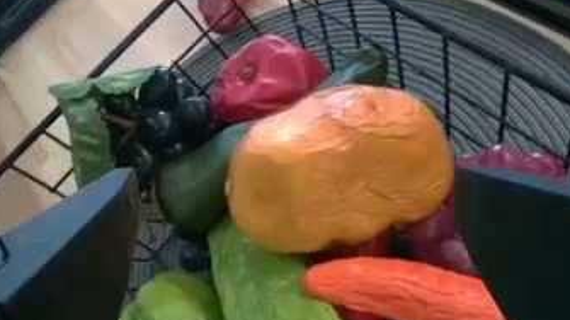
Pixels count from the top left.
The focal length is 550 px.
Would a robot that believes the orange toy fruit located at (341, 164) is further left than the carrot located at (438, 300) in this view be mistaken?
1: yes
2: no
2
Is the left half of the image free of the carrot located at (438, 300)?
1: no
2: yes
2
